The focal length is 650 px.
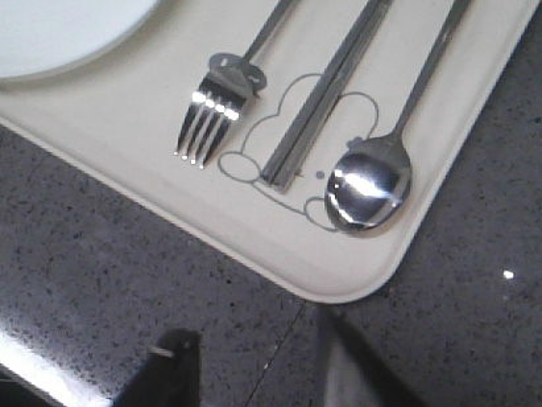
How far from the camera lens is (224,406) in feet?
0.917

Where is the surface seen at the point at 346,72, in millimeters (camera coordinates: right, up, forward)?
(38, 66, 328)

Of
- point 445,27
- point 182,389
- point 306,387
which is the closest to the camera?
point 182,389

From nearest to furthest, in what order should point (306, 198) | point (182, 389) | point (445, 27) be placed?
point (182, 389) < point (306, 198) < point (445, 27)

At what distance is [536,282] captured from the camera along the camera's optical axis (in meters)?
0.300

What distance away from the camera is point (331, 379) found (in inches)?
3.95

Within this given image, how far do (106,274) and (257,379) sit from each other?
0.273 feet

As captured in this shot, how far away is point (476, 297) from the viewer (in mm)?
297

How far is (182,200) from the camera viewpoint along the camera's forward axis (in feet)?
1.000

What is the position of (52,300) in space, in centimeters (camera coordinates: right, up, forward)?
(-9.9, -4.4, 29.1)

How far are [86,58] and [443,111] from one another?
17.7 cm

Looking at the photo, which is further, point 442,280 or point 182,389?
point 442,280

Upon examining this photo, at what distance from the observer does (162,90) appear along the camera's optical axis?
0.323m

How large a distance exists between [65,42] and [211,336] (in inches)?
6.45

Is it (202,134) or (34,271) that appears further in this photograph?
(202,134)

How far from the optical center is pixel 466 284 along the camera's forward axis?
0.299 m

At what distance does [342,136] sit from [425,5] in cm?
8.6

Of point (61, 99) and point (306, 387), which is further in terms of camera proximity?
point (61, 99)

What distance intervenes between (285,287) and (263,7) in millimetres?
150

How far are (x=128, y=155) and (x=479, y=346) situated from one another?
18.3 cm

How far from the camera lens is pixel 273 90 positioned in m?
0.325

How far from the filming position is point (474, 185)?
314 mm

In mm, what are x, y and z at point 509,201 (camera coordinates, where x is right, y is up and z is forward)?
(112, 1, 312)
